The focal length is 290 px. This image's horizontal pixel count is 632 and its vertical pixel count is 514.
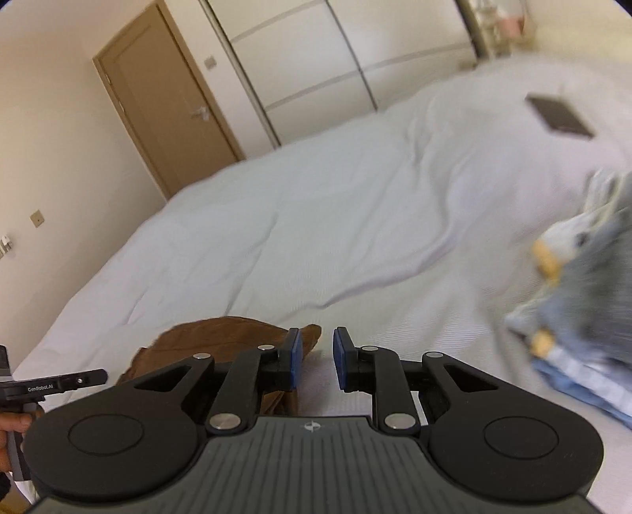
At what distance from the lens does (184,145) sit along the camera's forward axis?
2.145 meters

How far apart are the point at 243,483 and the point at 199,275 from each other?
57.5 centimetres

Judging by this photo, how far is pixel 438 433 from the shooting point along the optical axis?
0.165ft

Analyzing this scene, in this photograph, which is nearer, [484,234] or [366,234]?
[484,234]

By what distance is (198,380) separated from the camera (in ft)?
0.239

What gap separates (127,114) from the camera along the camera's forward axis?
195.3cm

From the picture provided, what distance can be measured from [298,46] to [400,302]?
2.145 metres

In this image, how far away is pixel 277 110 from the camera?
6.536 ft

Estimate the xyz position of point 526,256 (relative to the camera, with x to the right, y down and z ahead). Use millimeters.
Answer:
(218, -16, 247)

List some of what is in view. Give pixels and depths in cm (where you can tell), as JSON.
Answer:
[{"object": "dark flat phone", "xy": [558, 116]}, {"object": "brown room door", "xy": [157, 99], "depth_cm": 187.1}]

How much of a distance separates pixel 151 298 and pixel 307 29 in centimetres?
204.9

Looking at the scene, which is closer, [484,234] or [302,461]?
[302,461]

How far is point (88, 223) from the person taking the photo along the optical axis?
1.663 m

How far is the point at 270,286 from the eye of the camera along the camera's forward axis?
0.434 metres

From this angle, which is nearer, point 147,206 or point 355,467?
point 355,467

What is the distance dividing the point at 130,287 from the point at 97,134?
211.5 cm

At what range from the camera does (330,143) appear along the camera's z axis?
93.1cm

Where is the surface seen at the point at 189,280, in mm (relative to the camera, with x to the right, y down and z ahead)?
(-266, 19, 568)
